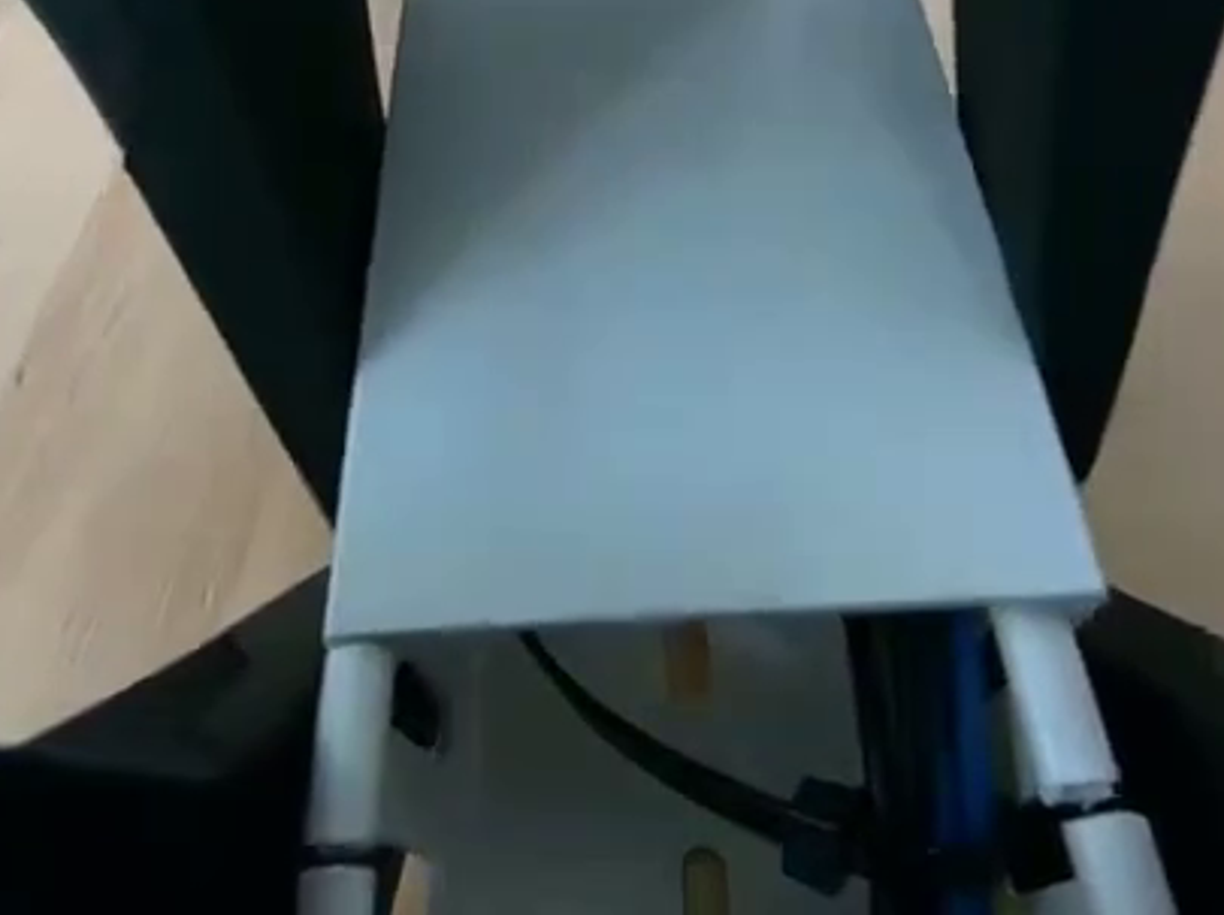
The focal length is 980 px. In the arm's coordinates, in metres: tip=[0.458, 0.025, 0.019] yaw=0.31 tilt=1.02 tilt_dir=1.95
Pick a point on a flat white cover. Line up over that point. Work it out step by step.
Flat white cover: at (675, 282)
Where the gripper would land: (685, 552)
Error right in the picture ≈ 0.001 m
Error up in the picture ≈ 0.004 m
Picture right, in the arm's axes = (cos(yaw), sin(yaw)) = (cos(0.31), sin(0.31)) = (0.952, 0.305)
Picture up, in the arm's axes = (-sin(yaw), cos(yaw)) = (-0.305, 0.952)
Move = error right · picture right + error up · picture up = 0.001 · (0.952, 0.305) + 0.004 · (-0.305, 0.952) = (0.000, 0.004) m
Target = tip + move = (0.458, 0.025) + (0.000, 0.004) = (0.458, 0.029) m
Length of the move = √(0.000² + 0.004²) = 0.004 m
Lined up already (within 0.02 m)? 0.004 < 0.02, so yes
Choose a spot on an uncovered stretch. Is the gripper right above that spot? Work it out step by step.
Uncovered stretch: at (920, 732)
Where the gripper would land: (685, 552)
Error right in the picture ≈ 0.019 m
Error up in the picture ≈ -0.026 m
Picture right, in the arm's axes = (cos(yaw), sin(yaw)) = (cos(0.31), sin(0.31)) = (0.952, 0.305)
Picture up, in the arm's axes = (-sin(yaw), cos(yaw)) = (-0.305, 0.952)
Move = error right · picture right + error up · picture up = 0.019 · (0.952, 0.305) + (-0.026) · (-0.305, 0.952) = (0.026, -0.019) m
Target = tip + move = (0.458, 0.025) + (0.026, -0.019) = (0.484, 0.006) m
Length of the move = √(0.026² + (-0.019)²) = 0.032 m
Lined up (within 0.02 m)? 0.032 ≥ 0.02, so no
